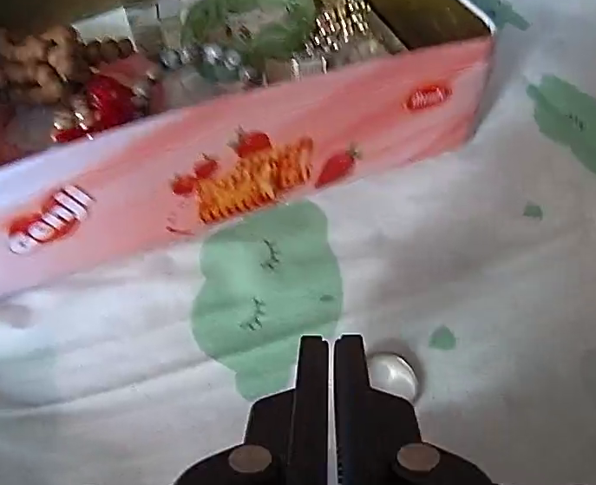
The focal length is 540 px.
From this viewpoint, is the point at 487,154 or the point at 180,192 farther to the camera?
the point at 487,154

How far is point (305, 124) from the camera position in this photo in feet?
0.50

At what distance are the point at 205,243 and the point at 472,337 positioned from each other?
0.282ft

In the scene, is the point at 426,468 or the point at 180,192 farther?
the point at 180,192

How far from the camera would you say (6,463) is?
0.12 metres

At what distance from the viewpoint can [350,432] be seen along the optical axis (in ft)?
0.28

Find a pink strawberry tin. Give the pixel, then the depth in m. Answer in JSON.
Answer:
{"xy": [232, 172], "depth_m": 0.156}

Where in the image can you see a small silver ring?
[396,371]

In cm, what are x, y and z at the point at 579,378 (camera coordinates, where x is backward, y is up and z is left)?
(-13.6, -4.1, -8.1)

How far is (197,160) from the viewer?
0.15 m

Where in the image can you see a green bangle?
(253,11)

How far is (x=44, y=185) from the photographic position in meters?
0.13

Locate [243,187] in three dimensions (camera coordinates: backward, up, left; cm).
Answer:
(-16.3, 1.7, 1.7)

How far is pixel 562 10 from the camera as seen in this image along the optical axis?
25.8 cm

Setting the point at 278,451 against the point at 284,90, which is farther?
the point at 284,90

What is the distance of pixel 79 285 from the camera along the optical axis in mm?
156

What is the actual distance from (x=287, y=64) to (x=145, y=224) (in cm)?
7.5

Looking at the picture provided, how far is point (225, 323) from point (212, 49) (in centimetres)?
10.3

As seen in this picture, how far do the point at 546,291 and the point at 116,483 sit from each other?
13.6 centimetres

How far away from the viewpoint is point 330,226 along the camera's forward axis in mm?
171
